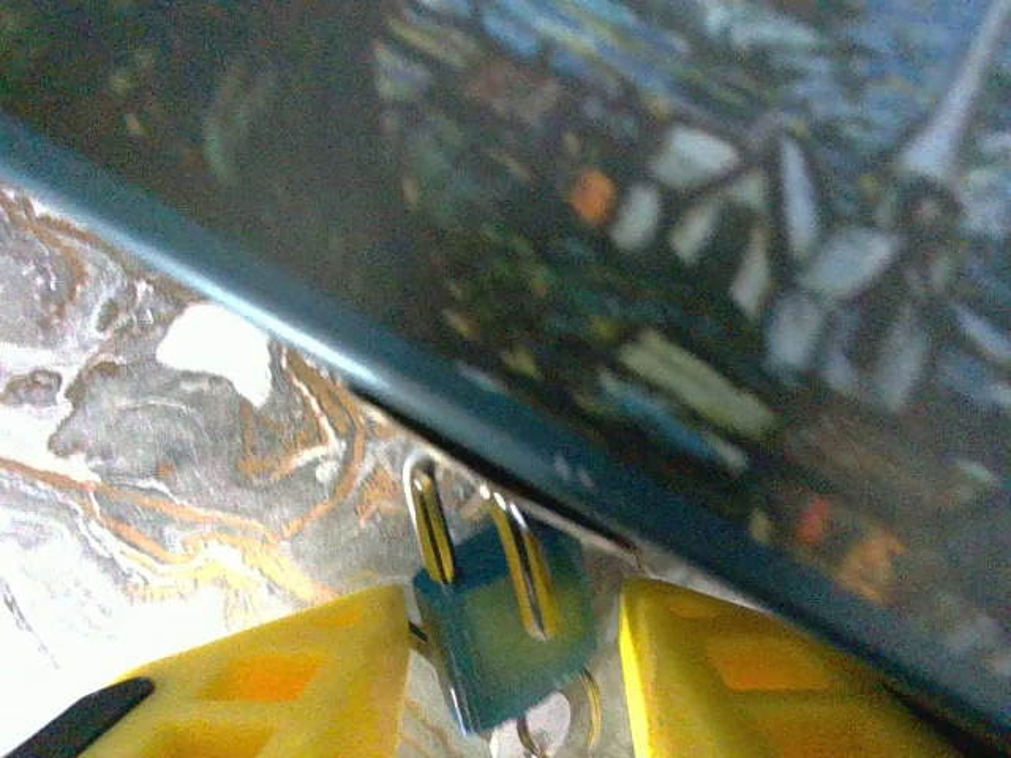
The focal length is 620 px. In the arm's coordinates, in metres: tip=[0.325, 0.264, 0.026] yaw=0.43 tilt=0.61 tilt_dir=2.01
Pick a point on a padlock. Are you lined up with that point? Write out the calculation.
Padlock: pixel (501, 634)
Where the gripper would land, going straight down: (514, 613)
Error right in the picture ≈ -0.002 m
Error up in the picture ≈ -0.001 m
Picture right, in the arm's axes = (cos(yaw), sin(yaw)) = (cos(0.43), sin(0.43)) = (0.909, 0.417)
Picture up, in the arm's axes = (-sin(yaw), cos(yaw)) = (-0.417, 0.909)
Move = error right * picture right + error up * picture up = -0.002 * (0.909, 0.417) + (-0.001) * (-0.417, 0.909) = (-0.001, -0.002) m
Target = tip + move = (0.325, 0.264) + (-0.001, -0.002) = (0.324, 0.262) m
Length of the move = sqrt((-0.001)^2 + (-0.002)^2) = 0.002 m
Lined up (within 0.02 m)? 0.002 < 0.02, so yes
